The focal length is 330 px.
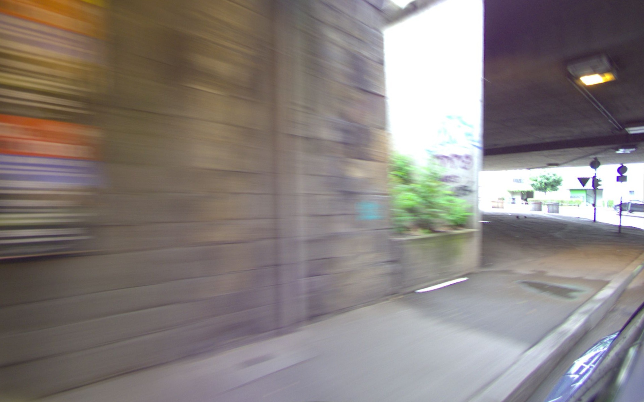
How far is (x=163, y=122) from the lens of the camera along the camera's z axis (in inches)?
105

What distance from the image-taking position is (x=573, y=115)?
39.9 ft

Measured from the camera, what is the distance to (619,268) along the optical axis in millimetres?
6583

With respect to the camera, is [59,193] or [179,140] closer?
[59,193]

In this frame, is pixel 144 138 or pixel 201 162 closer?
pixel 144 138

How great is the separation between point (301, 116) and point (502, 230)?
42.9 ft

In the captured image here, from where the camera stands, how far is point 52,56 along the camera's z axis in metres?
2.19

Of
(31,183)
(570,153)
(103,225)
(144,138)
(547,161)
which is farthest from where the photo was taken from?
(547,161)

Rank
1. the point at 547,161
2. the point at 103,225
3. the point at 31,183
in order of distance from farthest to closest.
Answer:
the point at 547,161
the point at 103,225
the point at 31,183

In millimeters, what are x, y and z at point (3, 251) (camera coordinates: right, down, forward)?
(-1896, 317, 2010)

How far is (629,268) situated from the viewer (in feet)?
21.5

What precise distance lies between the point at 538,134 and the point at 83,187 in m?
18.2

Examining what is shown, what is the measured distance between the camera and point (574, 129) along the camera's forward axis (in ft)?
47.2

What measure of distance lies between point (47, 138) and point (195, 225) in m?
1.13

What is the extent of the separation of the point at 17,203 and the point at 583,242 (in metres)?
13.3

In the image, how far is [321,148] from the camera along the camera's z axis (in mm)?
3754

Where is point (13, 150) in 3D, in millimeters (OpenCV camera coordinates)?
(-1889, -277, 2071)

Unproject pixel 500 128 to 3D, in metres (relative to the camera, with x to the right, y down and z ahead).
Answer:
(7.88, -2.88, 14.37)

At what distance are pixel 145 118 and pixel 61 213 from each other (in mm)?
879

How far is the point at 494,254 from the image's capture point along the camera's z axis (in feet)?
27.0

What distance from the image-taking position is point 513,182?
202 ft

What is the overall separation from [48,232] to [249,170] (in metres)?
1.56

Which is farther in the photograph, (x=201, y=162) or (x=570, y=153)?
(x=570, y=153)
